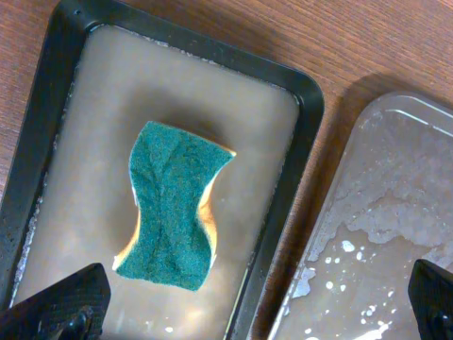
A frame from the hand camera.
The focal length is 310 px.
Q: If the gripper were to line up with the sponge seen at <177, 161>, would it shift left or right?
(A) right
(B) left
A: B
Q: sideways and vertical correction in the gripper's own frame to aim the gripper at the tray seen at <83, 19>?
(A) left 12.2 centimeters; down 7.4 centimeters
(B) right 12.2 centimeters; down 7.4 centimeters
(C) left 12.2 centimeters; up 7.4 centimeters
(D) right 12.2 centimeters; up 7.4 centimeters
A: C
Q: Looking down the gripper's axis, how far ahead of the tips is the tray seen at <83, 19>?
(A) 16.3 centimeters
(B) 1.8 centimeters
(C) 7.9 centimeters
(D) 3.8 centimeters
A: A
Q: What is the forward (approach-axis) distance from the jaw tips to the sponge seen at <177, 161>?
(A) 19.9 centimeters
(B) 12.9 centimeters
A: B
